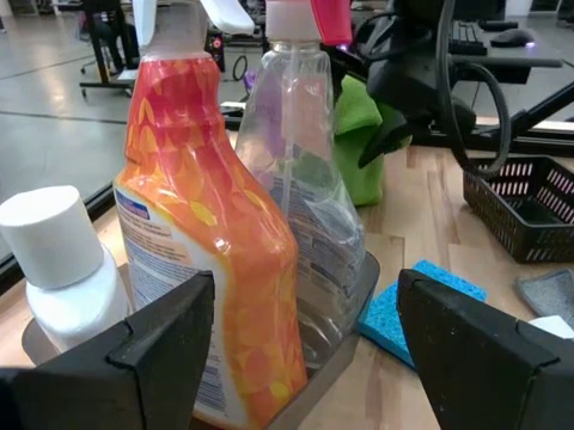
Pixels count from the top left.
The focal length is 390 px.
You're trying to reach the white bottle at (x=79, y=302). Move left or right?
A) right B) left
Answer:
B
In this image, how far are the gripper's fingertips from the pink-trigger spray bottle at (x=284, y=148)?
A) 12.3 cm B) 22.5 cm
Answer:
A
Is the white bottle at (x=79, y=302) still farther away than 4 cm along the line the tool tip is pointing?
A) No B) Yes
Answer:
A
